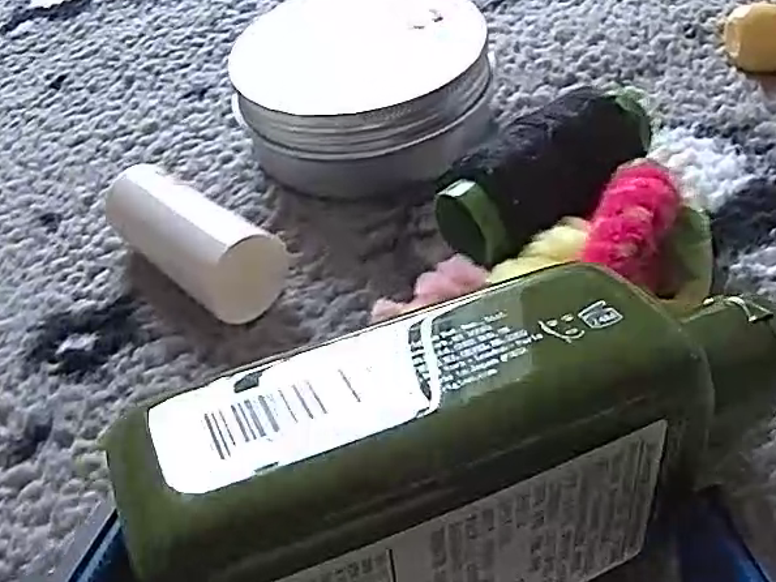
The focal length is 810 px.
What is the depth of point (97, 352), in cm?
16.8
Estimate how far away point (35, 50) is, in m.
0.28
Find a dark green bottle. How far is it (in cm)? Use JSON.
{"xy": [420, 479], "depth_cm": 9.1}
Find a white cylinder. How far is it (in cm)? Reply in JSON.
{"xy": [198, 244], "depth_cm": 16.2}
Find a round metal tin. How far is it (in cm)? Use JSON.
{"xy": [364, 88], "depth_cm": 18.6}
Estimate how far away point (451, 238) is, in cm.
17.2
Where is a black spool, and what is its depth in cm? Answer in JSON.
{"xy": [544, 166], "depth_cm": 16.5}
